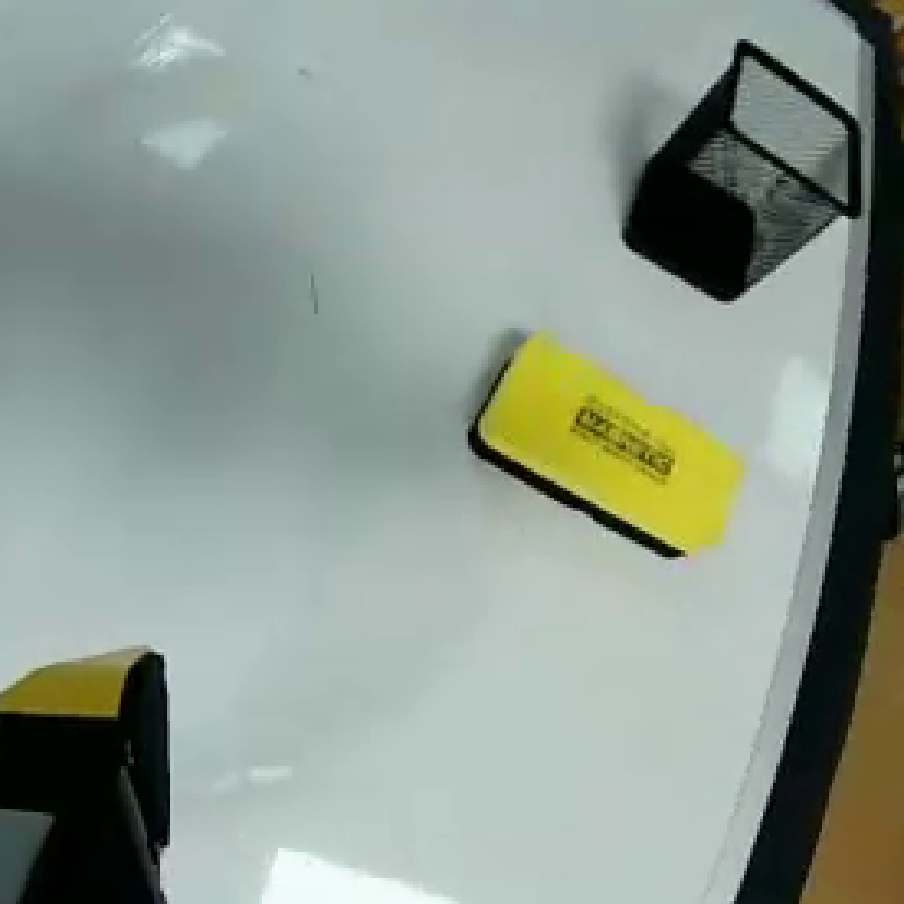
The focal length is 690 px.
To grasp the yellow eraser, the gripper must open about 5.3 cm.
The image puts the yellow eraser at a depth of 27.2 cm.
